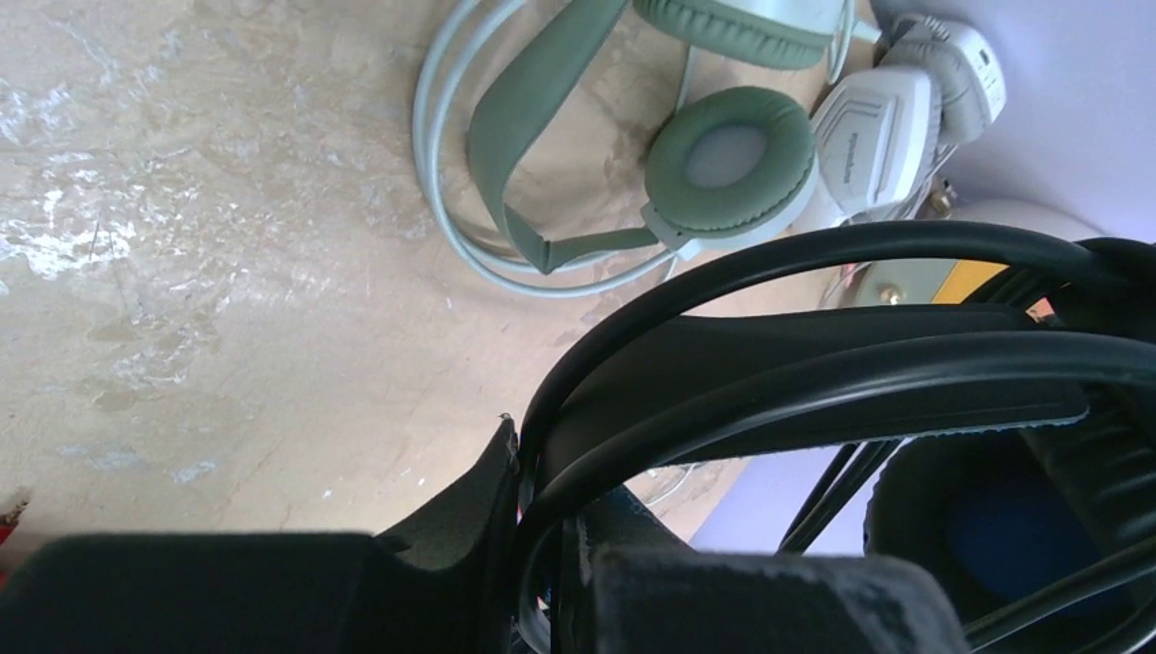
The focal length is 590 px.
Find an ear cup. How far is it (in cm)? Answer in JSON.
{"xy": [704, 210], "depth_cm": 33.6}
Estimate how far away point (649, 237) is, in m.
0.36
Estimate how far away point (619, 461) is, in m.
0.10
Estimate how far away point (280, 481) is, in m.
0.35
